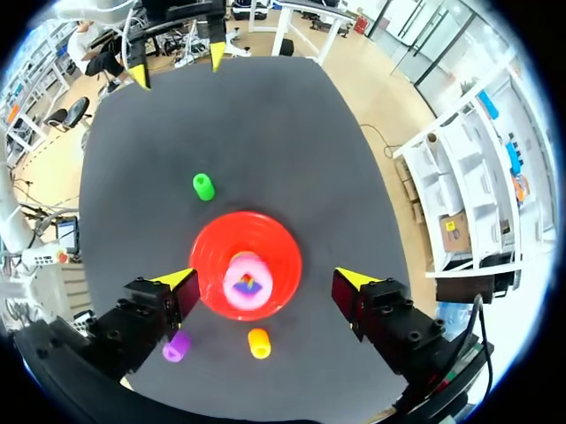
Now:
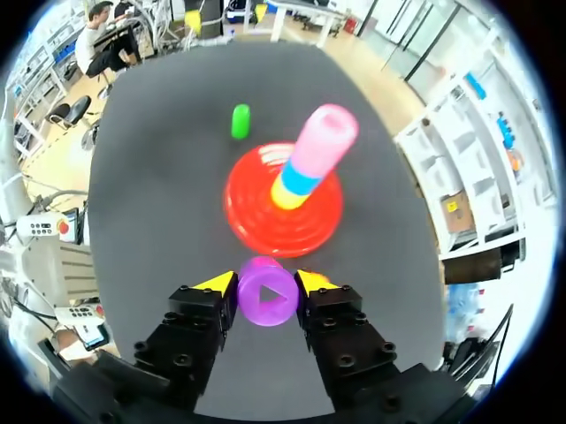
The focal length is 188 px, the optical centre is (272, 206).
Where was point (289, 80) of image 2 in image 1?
[275, 112]
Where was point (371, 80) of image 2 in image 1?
[380, 85]
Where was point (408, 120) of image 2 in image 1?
[414, 131]
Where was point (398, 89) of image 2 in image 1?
[406, 95]
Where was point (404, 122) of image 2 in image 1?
[410, 132]
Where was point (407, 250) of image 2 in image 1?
hidden
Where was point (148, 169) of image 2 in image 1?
[129, 221]
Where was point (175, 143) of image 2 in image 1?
[152, 196]
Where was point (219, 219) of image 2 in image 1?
hidden
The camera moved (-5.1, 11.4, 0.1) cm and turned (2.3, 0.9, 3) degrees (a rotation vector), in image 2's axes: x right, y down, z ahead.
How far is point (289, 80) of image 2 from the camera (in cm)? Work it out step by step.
Match in image 1: (275, 112)
Lens distortion: too large to triangulate
Depth ~ 37.0 cm
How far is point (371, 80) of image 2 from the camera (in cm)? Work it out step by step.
Match in image 1: (380, 85)
Lens distortion: too large to triangulate
Depth ~ 171.7 cm
